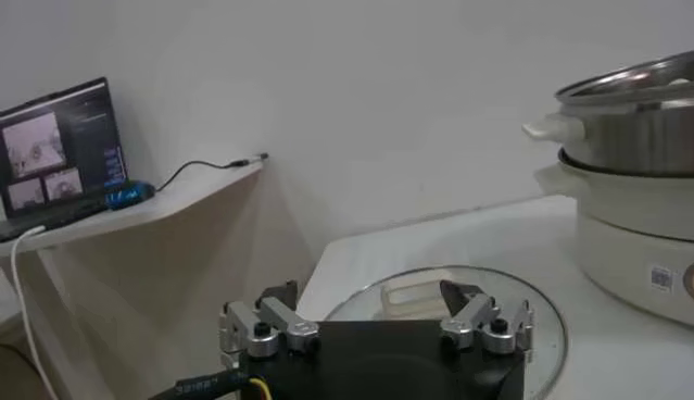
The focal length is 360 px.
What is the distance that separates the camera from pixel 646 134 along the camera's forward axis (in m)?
0.28

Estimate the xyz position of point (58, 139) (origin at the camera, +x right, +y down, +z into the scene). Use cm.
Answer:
(-65.2, -13.6, 80.4)

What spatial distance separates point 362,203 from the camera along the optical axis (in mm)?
766

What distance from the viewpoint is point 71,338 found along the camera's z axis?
0.86m

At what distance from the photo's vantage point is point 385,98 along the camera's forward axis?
0.70 meters

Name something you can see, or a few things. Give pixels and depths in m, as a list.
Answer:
- laptop [59,147]: 0.805 m

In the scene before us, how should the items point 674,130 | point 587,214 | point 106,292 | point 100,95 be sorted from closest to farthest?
point 674,130
point 587,214
point 100,95
point 106,292

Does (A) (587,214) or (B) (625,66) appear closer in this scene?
(A) (587,214)

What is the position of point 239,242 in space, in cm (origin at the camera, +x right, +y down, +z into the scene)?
(-25.5, 10.2, 84.9)

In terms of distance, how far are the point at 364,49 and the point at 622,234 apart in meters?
0.53

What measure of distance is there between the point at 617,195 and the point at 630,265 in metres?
0.07

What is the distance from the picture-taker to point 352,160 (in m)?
0.75

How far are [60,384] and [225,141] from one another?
0.70m

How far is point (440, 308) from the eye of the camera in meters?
0.40

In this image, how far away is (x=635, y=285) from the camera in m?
0.33

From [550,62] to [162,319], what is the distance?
1080 millimetres

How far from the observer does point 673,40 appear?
589 mm

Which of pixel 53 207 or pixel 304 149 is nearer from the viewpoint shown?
pixel 304 149
